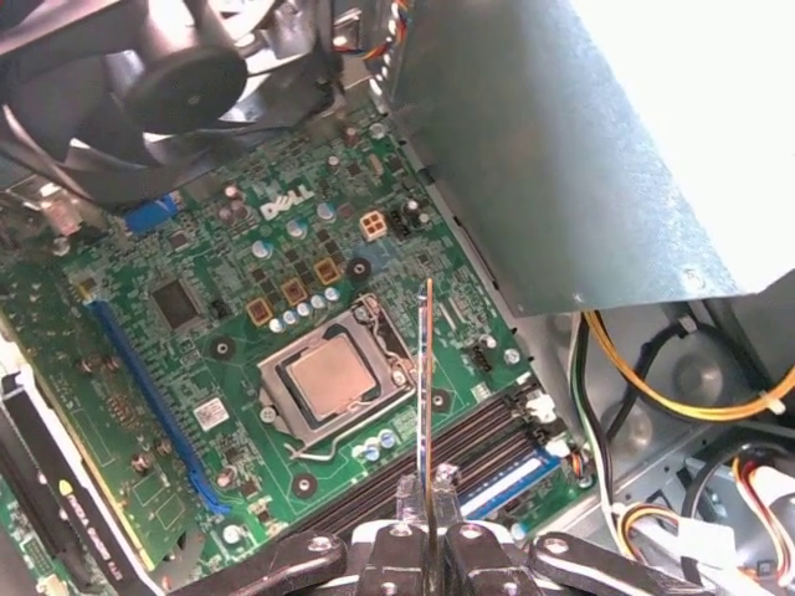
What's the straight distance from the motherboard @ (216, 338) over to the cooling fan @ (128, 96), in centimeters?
12.6 centimeters

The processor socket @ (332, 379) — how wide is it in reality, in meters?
0.047 meters

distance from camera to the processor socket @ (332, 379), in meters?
0.231 meters

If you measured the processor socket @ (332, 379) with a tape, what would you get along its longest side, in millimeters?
68 millimeters

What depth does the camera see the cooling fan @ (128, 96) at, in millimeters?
130 millimeters

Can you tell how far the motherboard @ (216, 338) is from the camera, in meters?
0.232 meters

